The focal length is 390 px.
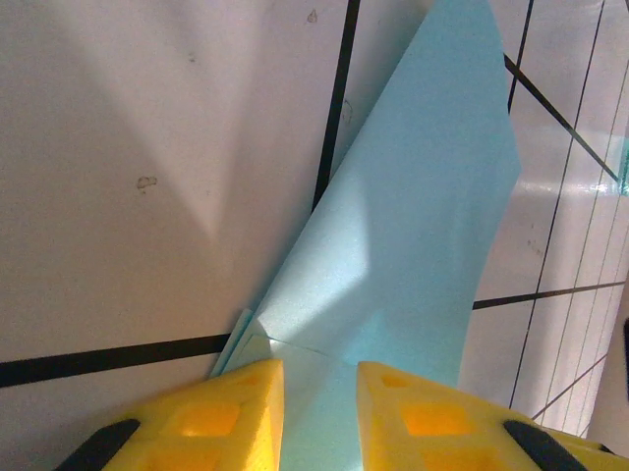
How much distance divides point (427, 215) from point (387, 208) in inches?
0.91

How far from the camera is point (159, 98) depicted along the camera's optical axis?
65 mm

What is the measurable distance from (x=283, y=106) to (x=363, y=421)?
69mm

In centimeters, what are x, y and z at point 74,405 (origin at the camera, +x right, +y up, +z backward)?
(-4.0, -2.8, -6.5)

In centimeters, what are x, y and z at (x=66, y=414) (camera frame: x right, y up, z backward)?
(-4.1, -3.0, -6.4)

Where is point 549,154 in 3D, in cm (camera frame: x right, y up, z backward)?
(12.7, 4.5, -20.6)

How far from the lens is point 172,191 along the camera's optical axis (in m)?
0.069

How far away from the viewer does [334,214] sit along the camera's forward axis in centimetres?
9.7

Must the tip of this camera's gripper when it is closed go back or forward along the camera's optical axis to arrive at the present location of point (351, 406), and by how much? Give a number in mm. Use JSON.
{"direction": "forward", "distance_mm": 22}

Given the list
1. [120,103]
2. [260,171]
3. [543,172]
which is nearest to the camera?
[120,103]

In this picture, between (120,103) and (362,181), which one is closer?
(120,103)

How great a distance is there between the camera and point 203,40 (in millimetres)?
68

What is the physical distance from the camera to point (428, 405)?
0.230 feet

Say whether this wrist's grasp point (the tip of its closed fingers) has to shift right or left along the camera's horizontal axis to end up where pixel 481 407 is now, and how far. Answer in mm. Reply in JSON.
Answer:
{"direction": "right", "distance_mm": 28}

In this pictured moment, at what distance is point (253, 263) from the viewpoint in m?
0.085

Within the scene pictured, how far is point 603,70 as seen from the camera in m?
0.248

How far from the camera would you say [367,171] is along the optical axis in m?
0.103

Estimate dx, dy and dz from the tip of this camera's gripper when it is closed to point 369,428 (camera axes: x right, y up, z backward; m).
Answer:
(0.010, -0.003, 0.019)

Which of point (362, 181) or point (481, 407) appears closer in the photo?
point (481, 407)

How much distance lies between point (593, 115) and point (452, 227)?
0.187m

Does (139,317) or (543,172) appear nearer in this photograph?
(139,317)

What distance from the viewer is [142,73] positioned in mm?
62

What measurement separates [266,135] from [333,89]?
0.022 m

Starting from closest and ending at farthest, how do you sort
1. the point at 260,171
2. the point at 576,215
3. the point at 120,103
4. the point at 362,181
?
the point at 120,103, the point at 260,171, the point at 362,181, the point at 576,215

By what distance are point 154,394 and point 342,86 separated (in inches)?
3.11

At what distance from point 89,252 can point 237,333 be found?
0.035 m

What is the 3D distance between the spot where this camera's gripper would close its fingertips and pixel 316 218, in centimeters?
3.9
